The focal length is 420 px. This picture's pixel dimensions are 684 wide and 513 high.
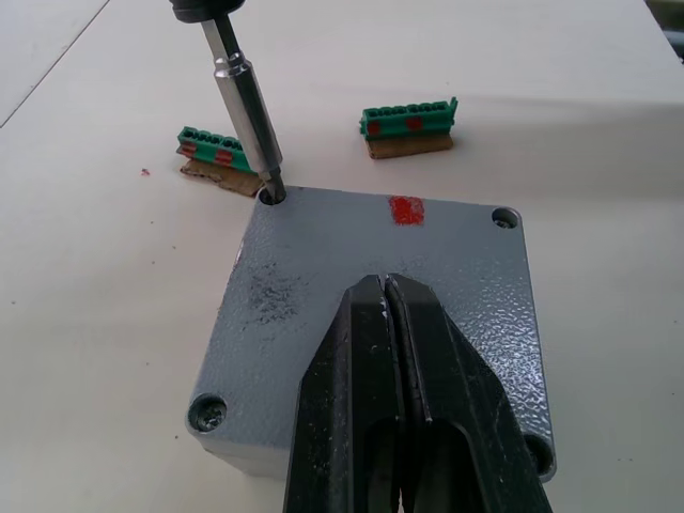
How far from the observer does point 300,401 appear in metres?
0.070

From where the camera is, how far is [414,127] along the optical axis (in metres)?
0.191

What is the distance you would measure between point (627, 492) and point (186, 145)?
192 mm

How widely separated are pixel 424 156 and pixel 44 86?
19.7cm

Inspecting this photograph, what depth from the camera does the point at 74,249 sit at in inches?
6.21

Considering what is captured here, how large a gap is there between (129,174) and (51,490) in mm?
122

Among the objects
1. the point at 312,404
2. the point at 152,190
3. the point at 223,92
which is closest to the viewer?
the point at 312,404

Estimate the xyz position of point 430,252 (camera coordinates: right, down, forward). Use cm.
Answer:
(2.2, 0.0, 10.5)

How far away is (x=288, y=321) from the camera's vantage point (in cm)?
9.1

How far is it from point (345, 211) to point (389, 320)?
0.038 m

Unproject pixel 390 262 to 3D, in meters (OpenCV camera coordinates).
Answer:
(0.012, 0.002, 0.101)

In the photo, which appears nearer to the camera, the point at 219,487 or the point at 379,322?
the point at 379,322

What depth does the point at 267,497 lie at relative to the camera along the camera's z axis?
0.361ft

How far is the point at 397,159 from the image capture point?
19.5 cm

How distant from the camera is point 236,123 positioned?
10.0 centimetres

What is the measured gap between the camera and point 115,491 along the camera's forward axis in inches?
4.33

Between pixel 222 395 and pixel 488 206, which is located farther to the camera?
pixel 488 206

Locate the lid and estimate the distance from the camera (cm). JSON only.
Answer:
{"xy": [331, 257], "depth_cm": 10.2}
